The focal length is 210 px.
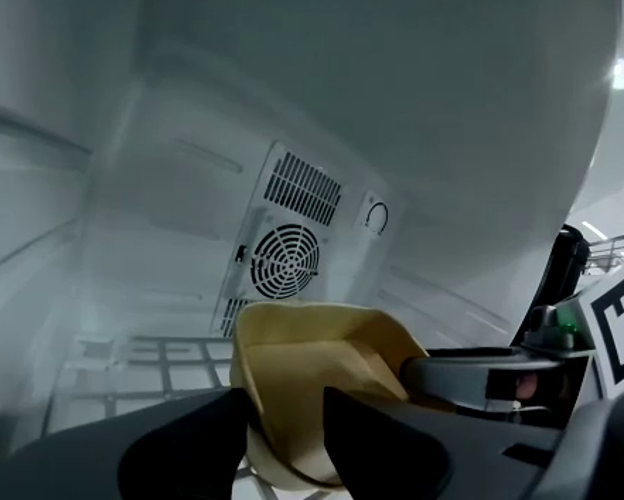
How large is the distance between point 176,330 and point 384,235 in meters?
0.292

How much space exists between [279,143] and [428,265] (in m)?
0.237

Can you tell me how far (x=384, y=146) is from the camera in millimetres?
195

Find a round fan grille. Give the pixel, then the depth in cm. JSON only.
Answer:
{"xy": [285, 261], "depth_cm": 20.8}

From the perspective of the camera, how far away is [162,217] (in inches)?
5.46

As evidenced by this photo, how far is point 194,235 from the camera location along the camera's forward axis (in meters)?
0.159

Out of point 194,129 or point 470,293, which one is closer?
point 194,129

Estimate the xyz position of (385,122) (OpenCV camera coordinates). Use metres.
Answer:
(0.059, -0.101, 0.159)

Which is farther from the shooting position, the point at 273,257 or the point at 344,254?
the point at 344,254

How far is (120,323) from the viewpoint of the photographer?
0.131 metres

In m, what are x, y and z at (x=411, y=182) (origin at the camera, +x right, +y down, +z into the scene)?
(0.116, -0.081, 0.243)

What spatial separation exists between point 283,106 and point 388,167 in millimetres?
128

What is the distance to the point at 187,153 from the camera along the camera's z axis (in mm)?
138

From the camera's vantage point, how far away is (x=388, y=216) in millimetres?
306

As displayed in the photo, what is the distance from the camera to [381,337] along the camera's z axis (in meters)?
0.164

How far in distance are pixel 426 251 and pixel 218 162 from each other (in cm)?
27.2

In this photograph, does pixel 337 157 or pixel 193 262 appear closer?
pixel 193 262

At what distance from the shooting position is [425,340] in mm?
254
